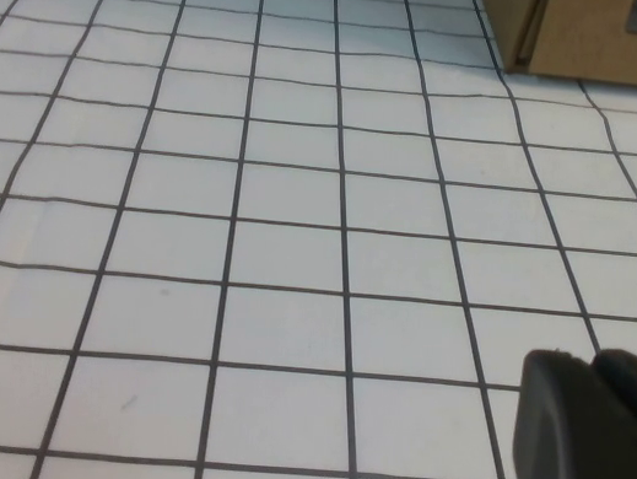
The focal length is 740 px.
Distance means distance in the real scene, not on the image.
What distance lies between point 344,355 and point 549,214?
131 mm

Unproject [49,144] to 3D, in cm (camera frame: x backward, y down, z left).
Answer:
(-33.0, -4.2, 12.0)

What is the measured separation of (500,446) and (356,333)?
62 mm

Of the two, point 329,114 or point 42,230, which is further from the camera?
point 329,114

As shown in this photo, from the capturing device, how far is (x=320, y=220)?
31.5 centimetres

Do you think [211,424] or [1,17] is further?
[1,17]

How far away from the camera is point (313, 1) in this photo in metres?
0.467

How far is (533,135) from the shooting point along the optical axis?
15.13 inches

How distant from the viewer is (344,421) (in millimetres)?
243

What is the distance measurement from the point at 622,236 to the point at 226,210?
0.570ft

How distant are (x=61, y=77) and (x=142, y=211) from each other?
0.109 m

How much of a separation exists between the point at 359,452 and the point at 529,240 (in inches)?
5.33

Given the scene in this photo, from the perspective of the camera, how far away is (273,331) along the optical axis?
0.267 m

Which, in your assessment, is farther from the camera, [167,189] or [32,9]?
[32,9]

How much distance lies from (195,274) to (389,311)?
0.247 ft

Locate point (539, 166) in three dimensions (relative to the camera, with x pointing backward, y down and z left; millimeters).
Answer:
(-365, -35, -106)

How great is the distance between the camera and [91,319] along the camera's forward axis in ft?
0.853

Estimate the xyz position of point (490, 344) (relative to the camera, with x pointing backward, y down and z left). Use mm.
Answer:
(-276, 39, -63)

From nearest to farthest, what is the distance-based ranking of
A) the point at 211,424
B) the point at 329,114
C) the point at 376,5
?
1. the point at 211,424
2. the point at 329,114
3. the point at 376,5

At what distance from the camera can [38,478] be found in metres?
0.215

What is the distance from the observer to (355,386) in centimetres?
25.4

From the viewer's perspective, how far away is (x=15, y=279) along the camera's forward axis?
0.269 m

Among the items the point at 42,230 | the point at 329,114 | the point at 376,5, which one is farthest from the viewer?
the point at 376,5
